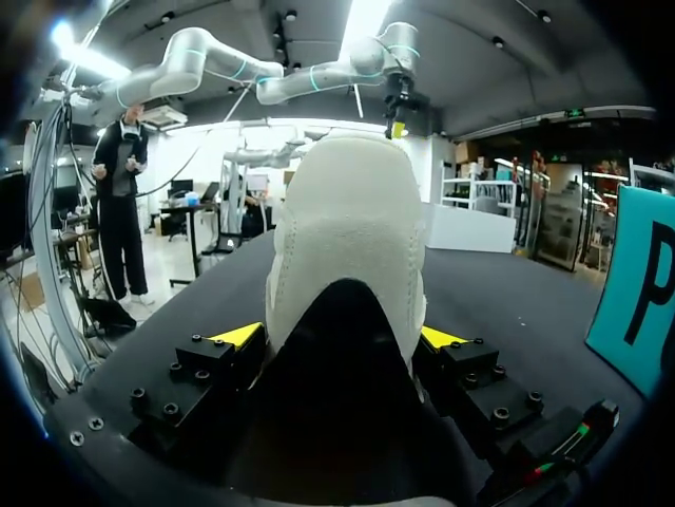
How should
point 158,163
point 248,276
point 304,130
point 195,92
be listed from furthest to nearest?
point 158,163, point 195,92, point 304,130, point 248,276

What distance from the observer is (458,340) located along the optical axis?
3.29 inches

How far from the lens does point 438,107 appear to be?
4029 mm

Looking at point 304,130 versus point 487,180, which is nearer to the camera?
point 304,130

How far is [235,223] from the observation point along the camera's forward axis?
2025mm

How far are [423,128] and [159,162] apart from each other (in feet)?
21.38

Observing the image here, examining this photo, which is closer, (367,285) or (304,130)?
(367,285)

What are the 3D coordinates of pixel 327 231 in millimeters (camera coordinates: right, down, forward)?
(-4, -6, 73)

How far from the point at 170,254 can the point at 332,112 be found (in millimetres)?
4173

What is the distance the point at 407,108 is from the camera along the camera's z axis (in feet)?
1.46

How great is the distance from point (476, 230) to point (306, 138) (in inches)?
53.87

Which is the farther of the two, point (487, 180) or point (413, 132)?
point (413, 132)

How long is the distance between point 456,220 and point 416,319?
0.46m

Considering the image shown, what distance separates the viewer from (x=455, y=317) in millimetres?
185

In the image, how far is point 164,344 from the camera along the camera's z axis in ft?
0.37

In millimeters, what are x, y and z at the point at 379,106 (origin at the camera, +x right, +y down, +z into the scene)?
(895, -3223, 4251)

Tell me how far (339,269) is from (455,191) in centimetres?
537.8

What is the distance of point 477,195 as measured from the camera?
342.0cm

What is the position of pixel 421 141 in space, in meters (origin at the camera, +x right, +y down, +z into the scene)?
(1.921, -2.535, 4.563)

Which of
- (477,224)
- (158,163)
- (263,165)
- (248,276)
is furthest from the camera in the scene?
(158,163)

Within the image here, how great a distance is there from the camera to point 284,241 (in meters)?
0.08

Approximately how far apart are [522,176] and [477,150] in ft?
6.26

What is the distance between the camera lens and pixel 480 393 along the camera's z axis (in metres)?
0.05
